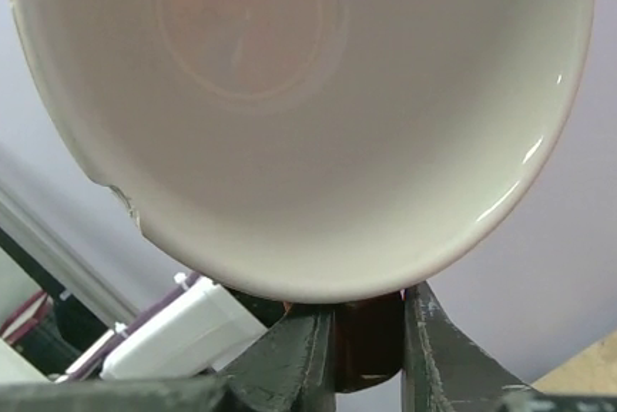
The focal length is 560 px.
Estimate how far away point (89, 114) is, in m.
0.108
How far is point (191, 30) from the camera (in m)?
0.133
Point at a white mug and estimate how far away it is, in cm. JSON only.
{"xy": [314, 66], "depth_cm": 14.6}
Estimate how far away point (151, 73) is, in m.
0.124
